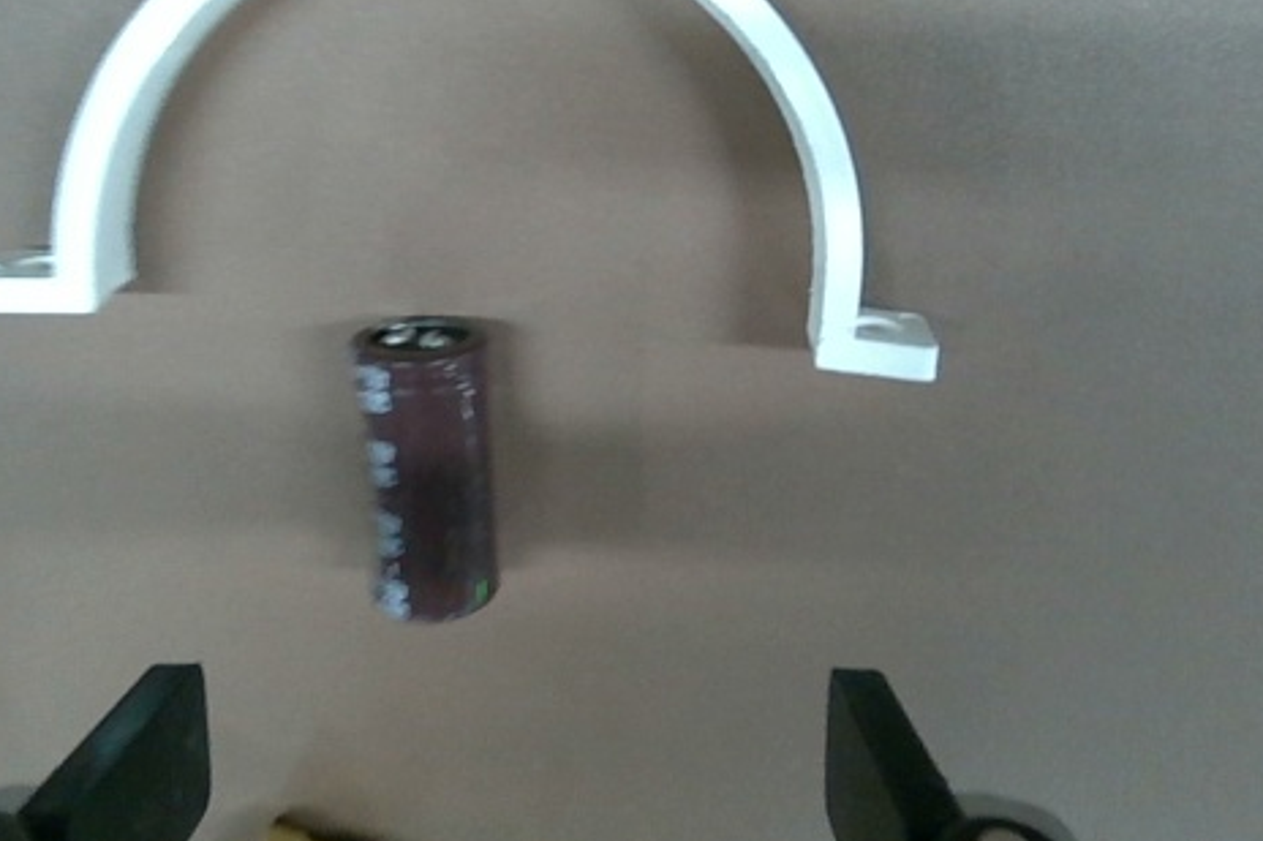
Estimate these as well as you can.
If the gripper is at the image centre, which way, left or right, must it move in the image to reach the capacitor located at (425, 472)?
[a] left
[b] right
[a]
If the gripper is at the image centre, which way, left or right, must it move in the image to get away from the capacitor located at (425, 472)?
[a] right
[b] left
[a]
